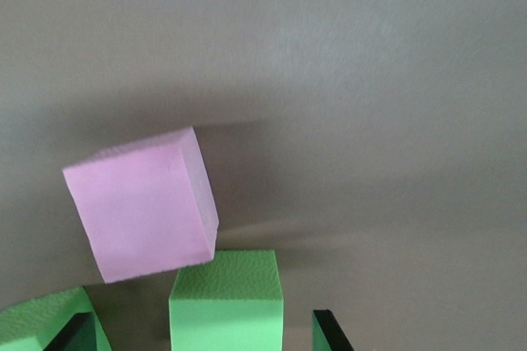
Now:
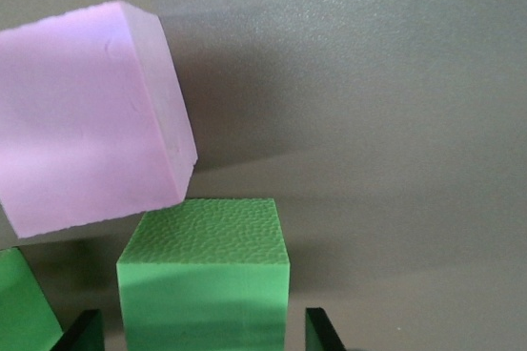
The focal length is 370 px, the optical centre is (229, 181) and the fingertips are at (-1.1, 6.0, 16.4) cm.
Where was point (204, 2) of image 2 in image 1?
[226, 117]
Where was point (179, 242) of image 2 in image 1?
[208, 285]
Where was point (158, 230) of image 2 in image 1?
[193, 275]
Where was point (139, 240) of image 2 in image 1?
[181, 283]
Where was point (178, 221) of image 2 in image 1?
[206, 269]
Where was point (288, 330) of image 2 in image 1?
[284, 346]
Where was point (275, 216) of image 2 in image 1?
[275, 264]
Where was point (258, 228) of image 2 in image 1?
[262, 274]
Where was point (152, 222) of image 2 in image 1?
[187, 269]
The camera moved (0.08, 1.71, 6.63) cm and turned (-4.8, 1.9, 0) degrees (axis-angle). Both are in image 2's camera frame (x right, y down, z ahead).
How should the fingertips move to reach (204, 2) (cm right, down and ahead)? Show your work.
Match in image 1: (226, 117)
Lens distortion: small
Without the rotation = (226, 117) rotated by (4.8, -1.9, 0) degrees = (214, 84)
Shift in y = 84 - 2 = 82 px
Pixels from centre = 84 - 181 = -97 px
Depth = (focal length · move down - pixels from centre · move ahead) / shift = (370 · 1.71 - (-97) · 6.63) / 82 = (632.7 - (-643.11)) / 82 = 1275.81 / 82 = 15.6 cm
Right of the camera = (x - centre x) · depth / focal length = (204 - 229) · 15.6 / 370 = -1.1 cm
Down from the camera = (y - centre y) · depth / focal length = (2 - 181) · 15.6 / 370 = -7.5 cm
From the fingertips = (right, down, depth) - fingertips = (-1.1, -7.5, 15.6) - (-1.1, 6.0, 16.4) = (0.0, -13.5, -0.8) cm
Would closing now pinch that exact spot? no
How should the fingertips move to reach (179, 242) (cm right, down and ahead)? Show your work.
Match in image 1: (208, 285)
Lens distortion: small
Without the rotation = (208, 285) rotated by (4.8, -1.9, 0) degrees = (196, 252)
Shift in x = 196 - 179 = 17 px
Pixels from centre = 196 - 229 = -33 px
Depth = (focal length · move right - pixels from centre · move ahead) / shift = (370 · 0.08 - (-33) · 6.63) / 17 = (29.6 - (-218.79)) / 17 = 248.39 / 17 = 14.6 cm
Right of the camera = (x - centre x) · depth / focal length = (179 - 229) · 14.6 / 370 = -2.0 cm
Down from the camera = (y - centre y) · depth / focal length = (242 - 181) · 14.6 / 370 = 2.4 cm
From the fingertips = (right, down, depth) - fingertips = (-2.0, 2.4, 14.6) - (-1.1, 6.0, 16.4) = (-0.9, -3.6, -1.8) cm
Would closing now pinch that exact spot? no
